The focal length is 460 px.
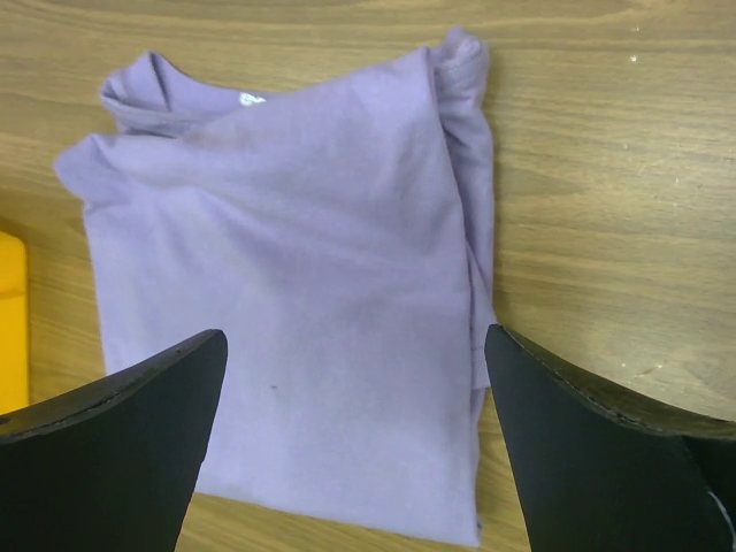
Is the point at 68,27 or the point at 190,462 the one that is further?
the point at 68,27

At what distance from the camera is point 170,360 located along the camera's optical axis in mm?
110

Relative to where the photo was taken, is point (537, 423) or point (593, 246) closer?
point (537, 423)

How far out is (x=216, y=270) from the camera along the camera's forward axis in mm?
250

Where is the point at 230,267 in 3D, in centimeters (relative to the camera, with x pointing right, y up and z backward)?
(-7.6, 0.7, -24.7)

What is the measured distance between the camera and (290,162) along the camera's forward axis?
0.703 ft

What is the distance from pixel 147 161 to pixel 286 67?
9.0 centimetres

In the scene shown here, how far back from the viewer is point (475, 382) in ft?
0.708

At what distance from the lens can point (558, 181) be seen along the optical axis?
0.198 m

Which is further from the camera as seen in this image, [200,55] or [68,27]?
[68,27]

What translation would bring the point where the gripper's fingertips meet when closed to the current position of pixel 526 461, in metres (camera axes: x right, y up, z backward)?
(0.044, -0.026, 0.037)

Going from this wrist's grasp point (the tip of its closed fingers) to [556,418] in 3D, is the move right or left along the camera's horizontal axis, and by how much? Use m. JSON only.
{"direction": "right", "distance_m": 0.044}

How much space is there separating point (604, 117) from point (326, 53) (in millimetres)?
132

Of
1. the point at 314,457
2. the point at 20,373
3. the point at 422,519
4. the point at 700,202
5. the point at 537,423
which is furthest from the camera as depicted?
the point at 20,373

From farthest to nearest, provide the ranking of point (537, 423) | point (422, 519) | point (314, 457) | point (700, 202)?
point (314, 457), point (422, 519), point (700, 202), point (537, 423)

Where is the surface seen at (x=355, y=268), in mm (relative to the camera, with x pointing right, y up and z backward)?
(-7, 5, -223)

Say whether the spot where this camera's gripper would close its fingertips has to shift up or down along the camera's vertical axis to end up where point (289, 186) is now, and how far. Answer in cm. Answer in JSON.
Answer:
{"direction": "up", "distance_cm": 6.5}

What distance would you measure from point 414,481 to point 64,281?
28.4cm

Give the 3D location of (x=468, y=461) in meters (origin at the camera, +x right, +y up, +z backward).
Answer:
(0.049, -0.091, -0.225)

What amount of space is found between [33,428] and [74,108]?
293 millimetres

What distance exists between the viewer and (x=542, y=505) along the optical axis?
4.04 inches

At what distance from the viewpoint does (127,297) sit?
282mm

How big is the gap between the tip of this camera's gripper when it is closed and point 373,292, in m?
0.075

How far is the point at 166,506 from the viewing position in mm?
105

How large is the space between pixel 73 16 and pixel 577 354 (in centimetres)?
34.7

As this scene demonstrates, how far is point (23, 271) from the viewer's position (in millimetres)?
326

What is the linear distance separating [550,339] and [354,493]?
0.452 feet
